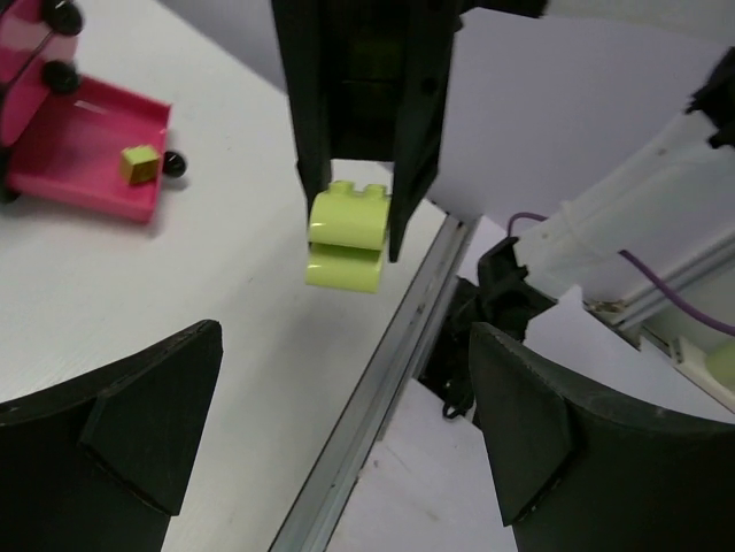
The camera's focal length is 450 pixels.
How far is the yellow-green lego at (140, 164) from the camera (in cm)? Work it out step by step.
Real size ≈ 3.9 cm
Opposite edges: (140, 145), (140, 183)
Apparent size = 183 - 145 = 38 px
Distance from the camera = focal length · real size / apparent size = 450 · 3.9 / 38 = 46.2 cm
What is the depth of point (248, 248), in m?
0.51
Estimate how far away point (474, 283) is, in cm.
66.8
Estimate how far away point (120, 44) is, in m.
0.62
